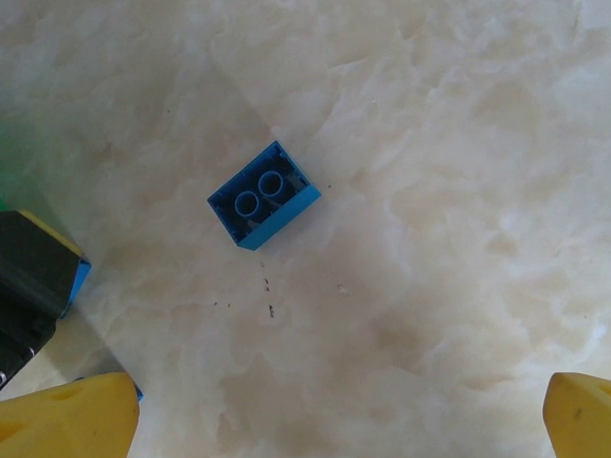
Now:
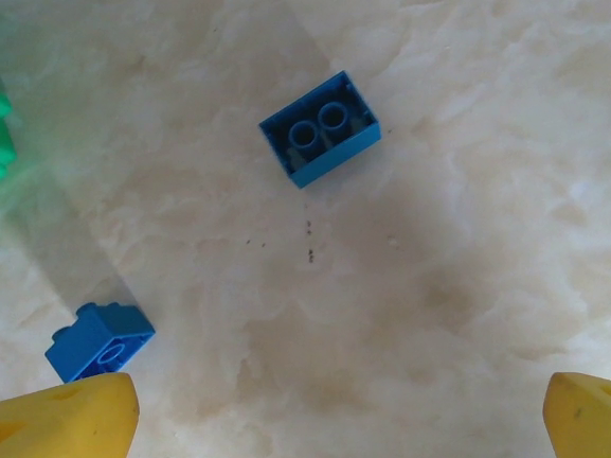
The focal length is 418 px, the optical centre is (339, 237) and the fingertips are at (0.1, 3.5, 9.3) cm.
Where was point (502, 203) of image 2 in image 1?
[438, 241]
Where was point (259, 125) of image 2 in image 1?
[208, 200]
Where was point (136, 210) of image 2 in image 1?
[116, 285]
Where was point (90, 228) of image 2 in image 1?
[79, 306]
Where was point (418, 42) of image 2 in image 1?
[348, 99]
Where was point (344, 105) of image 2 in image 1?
[280, 172]
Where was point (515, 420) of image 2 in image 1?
[471, 449]
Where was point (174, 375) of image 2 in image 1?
[162, 434]
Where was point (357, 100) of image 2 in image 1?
[291, 166]
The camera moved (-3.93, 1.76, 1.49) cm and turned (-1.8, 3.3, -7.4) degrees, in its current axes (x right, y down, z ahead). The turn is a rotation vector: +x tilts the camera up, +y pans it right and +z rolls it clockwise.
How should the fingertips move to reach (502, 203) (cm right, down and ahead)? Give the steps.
Same point in image 1: (438, 241)
Lens distortion: small
Corrected for the turn = (438, 241) rotated by (1.8, -3.3, 7.4) degrees = (412, 239)
Shift in x = 412 − 502 = -90 px
Pixels from centre = 412 − 339 = 73 px
Depth = (focal length × move right − pixels from centre × move ahead) ÷ shift = (418 × (-3.93) − 73 × 1.49) ÷ (-90) = (-1642.74 − 108.77) ÷ (-90) = -1751.51 ÷ (-90) = 19.5 cm
Right of the camera = (x − centre x) × depth ÷ focal length = (502 − 339) × 19.5 ÷ 418 = 7.6 cm
Down from the camera = (y − centre y) × depth ÷ focal length = (203 − 237) × 19.5 ÷ 418 = -1.6 cm
Offset = (right, down, depth) − fingertips = (7.6, -1.6, 19.5) − (0.1, 3.5, 9.3) = (7.5, -5.1, 10.2) cm
Would the fingertips close on that exact spot? no
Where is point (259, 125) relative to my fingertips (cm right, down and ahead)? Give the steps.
Same point in image 1: (208, 200)
Lens distortion: small
Corrected for the turn = (208, 200) rotated by (1.8, -3.3, 7.4) degrees = (187, 167)
Shift in x = 187 − 259 = -72 px
Pixels from centre = 187 − 339 = -152 px
Depth = (focal length × move right − pixels from centre × move ahead) ÷ shift = (418 × (-3.93) − (-152) × 1.49) ÷ (-72) = (-1642.74 − (-226.48)) ÷ (-72) = -1416.26 ÷ (-72) = 19.7 cm
Right of the camera = (x − centre x) × depth ÷ focal length = (259 − 339) × 19.7 ÷ 418 = -3.8 cm
Down from the camera = (y − centre y) × depth ÷ focal length = (125 − 237) × 19.7 ÷ 418 = -5.3 cm
Offset = (right, down, depth) − fingertips = (-3.8, -5.3, 19.7) − (0.1, 3.5, 9.3) = (-3.9, -8.8, 10.4) cm
Would the fingertips close on that exact spot? no
